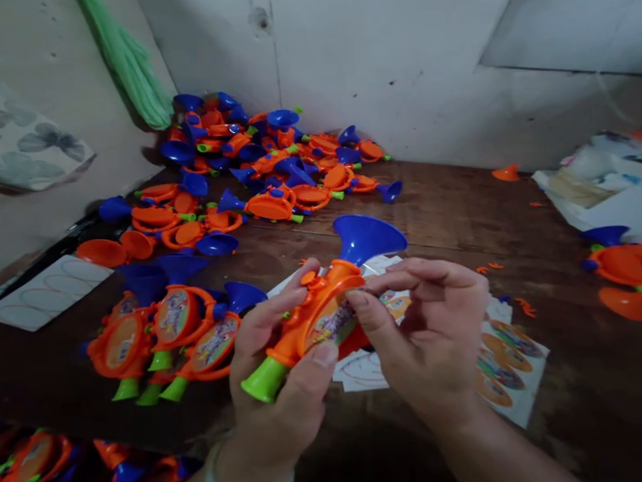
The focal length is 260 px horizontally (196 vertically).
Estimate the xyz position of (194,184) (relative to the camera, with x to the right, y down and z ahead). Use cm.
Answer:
(-27.8, -16.5, 55.2)

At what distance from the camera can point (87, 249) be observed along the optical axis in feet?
1.494

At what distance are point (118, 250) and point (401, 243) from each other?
499mm

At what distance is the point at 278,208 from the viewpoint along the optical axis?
501 mm

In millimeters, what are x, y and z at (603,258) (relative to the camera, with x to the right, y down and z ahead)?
(522, 42, 474)

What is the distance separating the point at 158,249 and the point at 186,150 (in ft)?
1.072

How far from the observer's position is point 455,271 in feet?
0.494

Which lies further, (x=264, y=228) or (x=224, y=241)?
(x=264, y=228)

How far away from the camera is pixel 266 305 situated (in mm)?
160

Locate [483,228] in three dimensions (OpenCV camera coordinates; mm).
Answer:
(352, -37, 551)

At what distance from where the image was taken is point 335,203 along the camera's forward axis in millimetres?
598

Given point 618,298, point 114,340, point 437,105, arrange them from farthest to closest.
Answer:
point 437,105 → point 618,298 → point 114,340

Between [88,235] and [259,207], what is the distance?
33.4cm

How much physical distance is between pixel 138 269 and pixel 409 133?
0.736 meters

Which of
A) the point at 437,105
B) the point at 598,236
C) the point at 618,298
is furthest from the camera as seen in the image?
the point at 437,105

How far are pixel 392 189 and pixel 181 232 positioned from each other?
17.72 inches

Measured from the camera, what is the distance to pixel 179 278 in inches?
14.27

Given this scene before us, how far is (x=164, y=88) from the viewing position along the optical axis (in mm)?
558

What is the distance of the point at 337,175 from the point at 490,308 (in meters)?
0.452

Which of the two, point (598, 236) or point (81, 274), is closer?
point (81, 274)

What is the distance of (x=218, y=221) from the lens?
1.650ft

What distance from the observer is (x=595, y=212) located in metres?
0.548

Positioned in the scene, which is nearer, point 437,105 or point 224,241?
point 224,241
